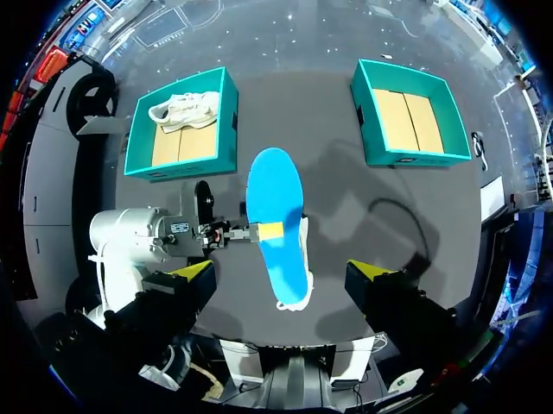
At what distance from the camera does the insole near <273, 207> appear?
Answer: 27.8 cm
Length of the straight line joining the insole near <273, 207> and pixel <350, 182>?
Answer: 31.9 cm
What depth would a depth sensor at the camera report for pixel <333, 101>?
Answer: 52.2 cm
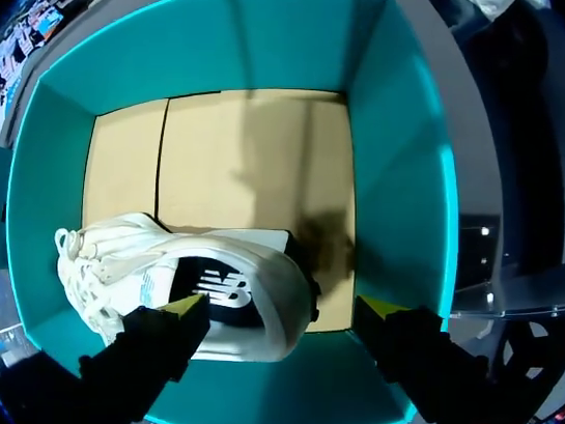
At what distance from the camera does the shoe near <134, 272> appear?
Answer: 10.7 cm
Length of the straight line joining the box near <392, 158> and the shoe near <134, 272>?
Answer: 18.5 cm
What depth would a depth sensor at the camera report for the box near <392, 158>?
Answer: 13.7 cm
